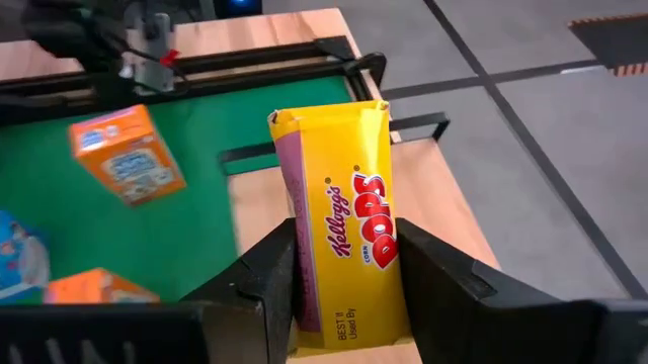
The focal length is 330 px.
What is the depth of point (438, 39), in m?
1.92
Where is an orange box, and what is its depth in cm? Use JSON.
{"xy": [119, 150], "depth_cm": 33.2}
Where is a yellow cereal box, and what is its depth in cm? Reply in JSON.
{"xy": [331, 138], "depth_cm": 9.0}
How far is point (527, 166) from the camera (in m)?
1.50
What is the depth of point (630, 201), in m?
1.44
